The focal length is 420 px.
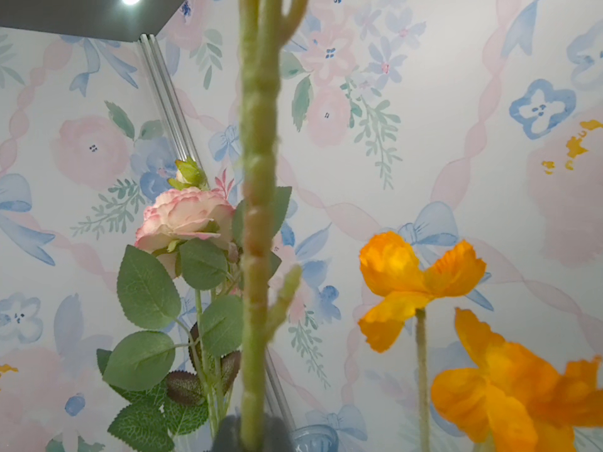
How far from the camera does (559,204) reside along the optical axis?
53.4cm

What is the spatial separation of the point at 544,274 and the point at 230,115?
586 millimetres

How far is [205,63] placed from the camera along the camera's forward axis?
2.777 feet

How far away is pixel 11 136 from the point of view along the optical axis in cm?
65.4

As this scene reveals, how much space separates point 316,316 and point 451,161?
372 millimetres

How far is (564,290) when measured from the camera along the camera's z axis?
0.553m

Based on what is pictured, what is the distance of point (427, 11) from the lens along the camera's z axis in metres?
0.572

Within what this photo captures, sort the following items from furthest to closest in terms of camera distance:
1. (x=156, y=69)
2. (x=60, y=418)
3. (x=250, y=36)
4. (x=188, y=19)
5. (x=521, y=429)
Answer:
(x=156, y=69) > (x=188, y=19) > (x=60, y=418) > (x=521, y=429) > (x=250, y=36)

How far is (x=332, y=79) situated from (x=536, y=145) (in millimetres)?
305

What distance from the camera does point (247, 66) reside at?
0.259ft

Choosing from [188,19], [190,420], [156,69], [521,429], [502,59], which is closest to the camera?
[521,429]

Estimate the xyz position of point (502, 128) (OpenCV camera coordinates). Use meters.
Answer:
(0.246, -0.115, 0.551)

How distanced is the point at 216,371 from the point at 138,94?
0.761 metres

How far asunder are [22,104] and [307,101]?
49.4cm

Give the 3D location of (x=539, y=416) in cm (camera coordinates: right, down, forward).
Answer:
(7.2, 5.4, 14.1)

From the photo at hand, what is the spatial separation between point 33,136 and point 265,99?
0.773 metres

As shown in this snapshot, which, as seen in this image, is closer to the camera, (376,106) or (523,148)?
(523,148)

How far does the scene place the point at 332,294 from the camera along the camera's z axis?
0.782 m

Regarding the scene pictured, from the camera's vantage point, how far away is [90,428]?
2.162 ft

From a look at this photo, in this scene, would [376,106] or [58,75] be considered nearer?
[376,106]

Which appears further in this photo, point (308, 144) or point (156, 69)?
point (156, 69)

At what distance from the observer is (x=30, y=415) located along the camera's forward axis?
1.966 feet

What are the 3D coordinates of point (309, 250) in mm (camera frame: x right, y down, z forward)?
(8, 40, 794)
